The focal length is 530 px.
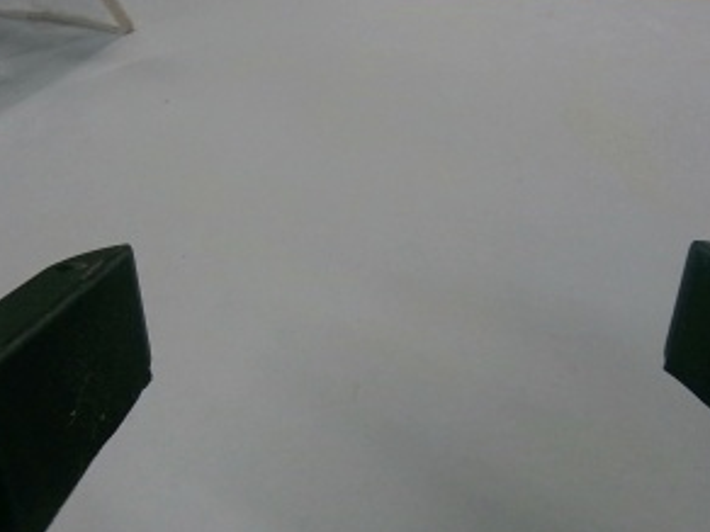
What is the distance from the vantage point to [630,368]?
0.536ft

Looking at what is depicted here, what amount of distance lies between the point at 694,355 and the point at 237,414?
0.13 meters

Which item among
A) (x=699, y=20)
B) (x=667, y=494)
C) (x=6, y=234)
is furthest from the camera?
(x=699, y=20)

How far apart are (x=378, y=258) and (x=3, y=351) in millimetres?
161

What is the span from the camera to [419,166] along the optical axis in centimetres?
25.0

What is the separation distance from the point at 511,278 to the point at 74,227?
8.00 inches

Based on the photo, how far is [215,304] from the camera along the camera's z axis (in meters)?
0.21

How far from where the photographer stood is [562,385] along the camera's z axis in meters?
0.16

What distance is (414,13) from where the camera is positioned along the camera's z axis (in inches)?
14.69

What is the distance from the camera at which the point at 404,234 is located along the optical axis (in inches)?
8.68

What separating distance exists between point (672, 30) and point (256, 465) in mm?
328

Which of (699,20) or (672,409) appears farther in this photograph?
(699,20)

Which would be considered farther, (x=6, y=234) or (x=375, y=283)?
(x=6, y=234)

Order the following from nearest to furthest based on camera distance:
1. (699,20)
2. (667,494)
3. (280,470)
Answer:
1. (667,494)
2. (280,470)
3. (699,20)

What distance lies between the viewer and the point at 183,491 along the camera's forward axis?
0.520ft

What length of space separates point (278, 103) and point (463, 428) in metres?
0.22

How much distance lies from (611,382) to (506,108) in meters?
0.16

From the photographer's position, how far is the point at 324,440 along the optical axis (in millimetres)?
163

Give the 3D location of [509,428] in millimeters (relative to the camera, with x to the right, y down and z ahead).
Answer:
(46, 49, 156)

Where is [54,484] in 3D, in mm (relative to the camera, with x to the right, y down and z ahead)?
(-37, 27, 66)

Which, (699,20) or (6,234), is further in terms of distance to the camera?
(699,20)

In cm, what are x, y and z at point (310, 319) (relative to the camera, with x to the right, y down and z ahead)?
(-1.7, 2.0, 19.7)

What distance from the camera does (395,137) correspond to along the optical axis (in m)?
0.27
